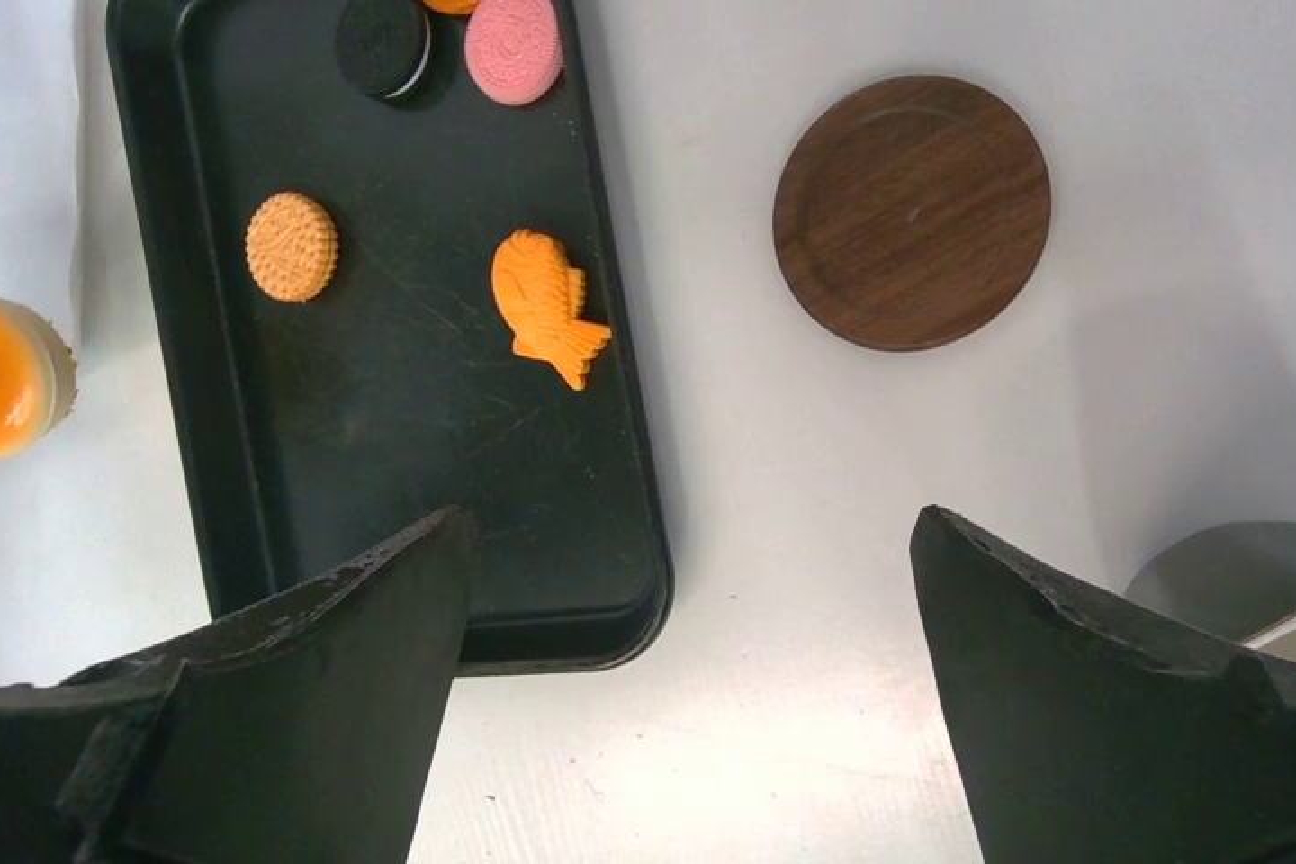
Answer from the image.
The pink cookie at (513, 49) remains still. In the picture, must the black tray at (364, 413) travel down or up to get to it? Up
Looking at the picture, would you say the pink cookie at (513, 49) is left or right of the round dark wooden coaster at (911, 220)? Left
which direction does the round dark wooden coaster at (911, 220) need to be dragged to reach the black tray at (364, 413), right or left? Left
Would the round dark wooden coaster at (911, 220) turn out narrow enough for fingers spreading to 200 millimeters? Yes
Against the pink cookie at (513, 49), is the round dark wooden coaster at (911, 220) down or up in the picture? Down
